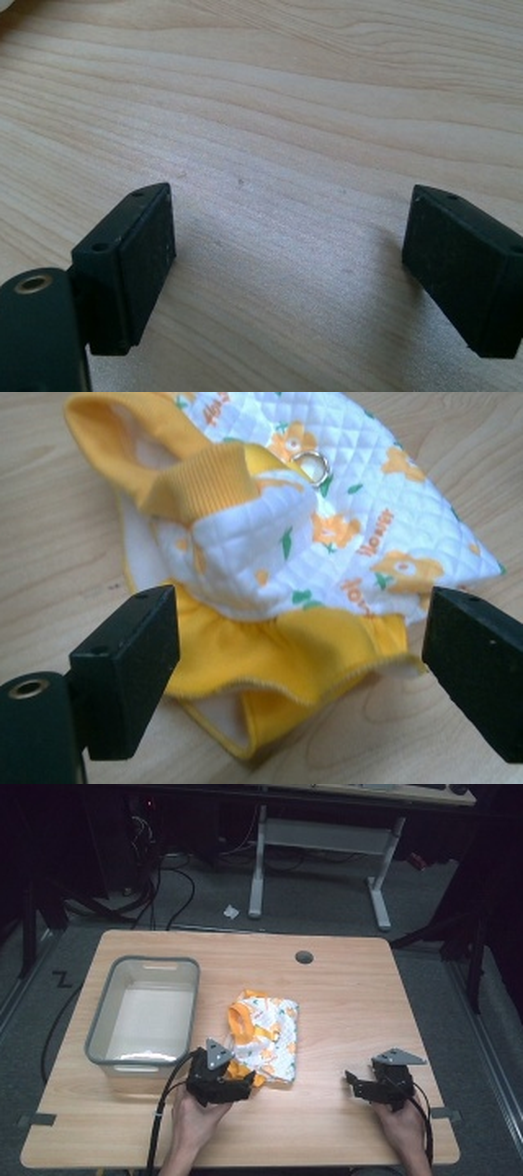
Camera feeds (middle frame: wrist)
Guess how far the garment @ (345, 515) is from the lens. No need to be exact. ~173 mm.
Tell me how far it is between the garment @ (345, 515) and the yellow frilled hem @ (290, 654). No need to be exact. ~84 mm.
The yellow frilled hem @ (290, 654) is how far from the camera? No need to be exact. ~121 mm.
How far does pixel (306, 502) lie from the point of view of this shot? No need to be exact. ~142 mm.
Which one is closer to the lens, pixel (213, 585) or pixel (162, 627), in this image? Pixel (162, 627).
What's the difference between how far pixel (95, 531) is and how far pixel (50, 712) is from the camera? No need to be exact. ~125 mm.
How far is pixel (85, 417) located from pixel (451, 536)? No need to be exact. ~173 mm.
